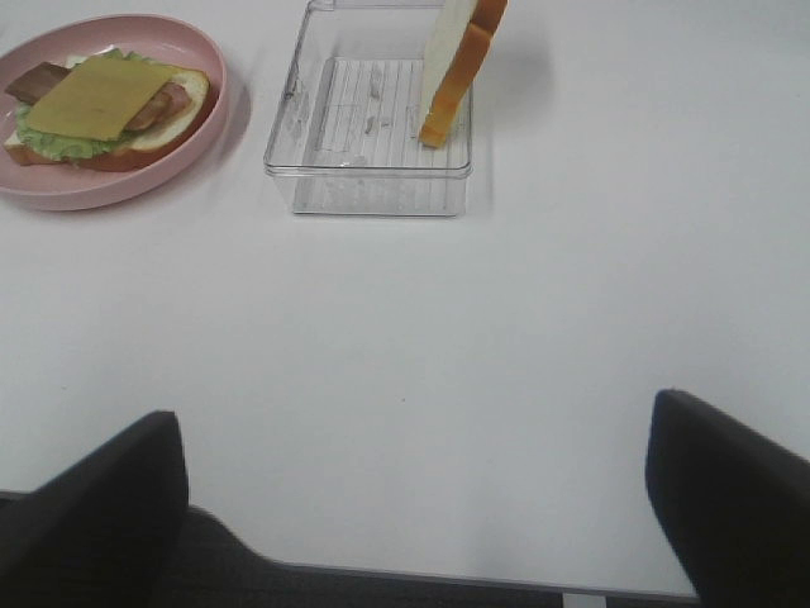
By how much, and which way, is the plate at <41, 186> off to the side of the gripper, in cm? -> Around 24.9 centimeters to the left.
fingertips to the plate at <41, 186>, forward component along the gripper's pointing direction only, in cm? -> Close to 34.9 centimeters.
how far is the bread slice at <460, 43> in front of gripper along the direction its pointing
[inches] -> 12.3 inches along the approach axis.
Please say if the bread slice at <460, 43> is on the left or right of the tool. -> Right!
